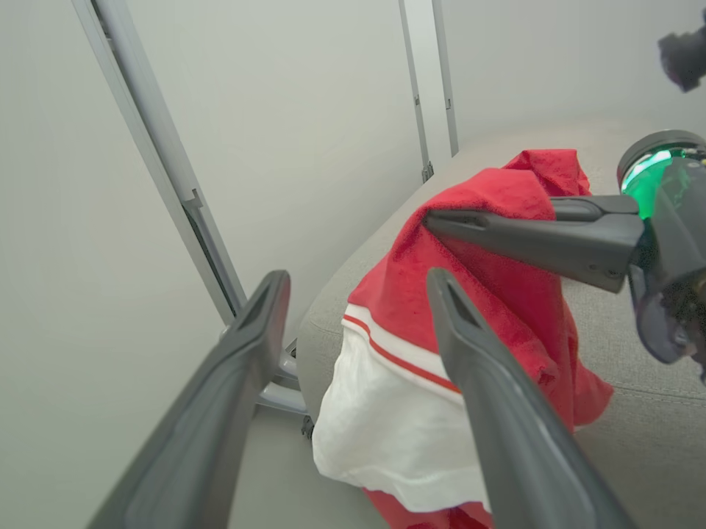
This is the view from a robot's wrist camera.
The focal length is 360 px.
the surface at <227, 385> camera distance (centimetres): 7.4
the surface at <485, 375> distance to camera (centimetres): 7.0
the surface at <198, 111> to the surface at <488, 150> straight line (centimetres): 65.1
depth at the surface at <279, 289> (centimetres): 10.0
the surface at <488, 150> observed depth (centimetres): 86.0
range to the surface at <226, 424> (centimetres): 6.9
